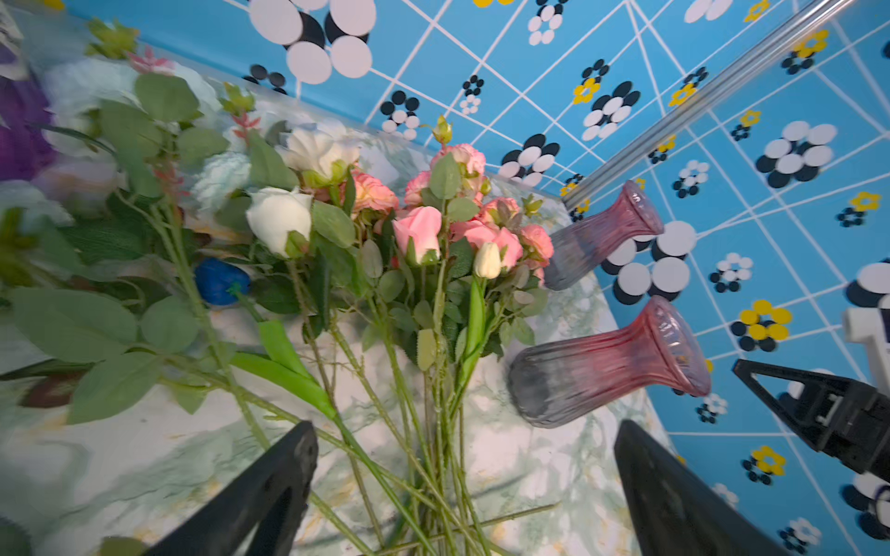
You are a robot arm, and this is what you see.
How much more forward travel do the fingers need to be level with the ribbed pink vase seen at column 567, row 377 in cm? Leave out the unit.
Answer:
23.1
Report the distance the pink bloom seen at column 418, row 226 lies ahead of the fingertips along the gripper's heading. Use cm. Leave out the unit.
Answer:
25.4
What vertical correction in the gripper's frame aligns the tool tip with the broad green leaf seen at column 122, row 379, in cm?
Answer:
5.7 down
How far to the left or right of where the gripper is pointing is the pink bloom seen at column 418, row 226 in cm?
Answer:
4.4 left
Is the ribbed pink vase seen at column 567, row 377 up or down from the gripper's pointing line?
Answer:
down
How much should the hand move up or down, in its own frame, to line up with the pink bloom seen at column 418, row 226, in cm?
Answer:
3.2 down
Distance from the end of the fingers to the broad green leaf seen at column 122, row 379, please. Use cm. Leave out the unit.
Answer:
22.5
